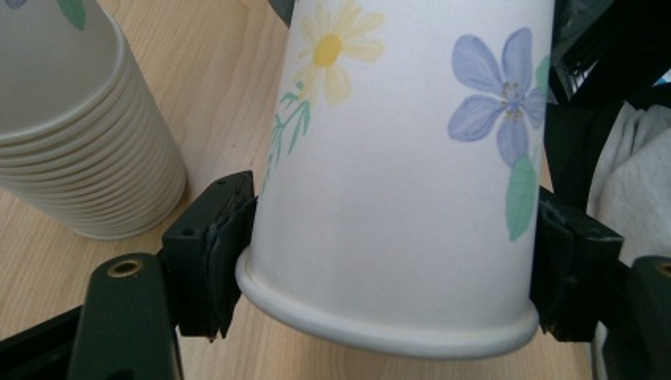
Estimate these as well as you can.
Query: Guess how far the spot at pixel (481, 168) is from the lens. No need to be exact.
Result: 6 cm
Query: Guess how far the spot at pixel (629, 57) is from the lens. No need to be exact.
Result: 35 cm
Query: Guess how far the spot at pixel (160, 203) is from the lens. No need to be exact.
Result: 19 cm
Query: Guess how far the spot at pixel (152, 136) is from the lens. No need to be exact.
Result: 16 cm
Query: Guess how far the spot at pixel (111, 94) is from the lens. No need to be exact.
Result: 12 cm
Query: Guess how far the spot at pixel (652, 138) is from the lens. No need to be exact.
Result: 26 cm
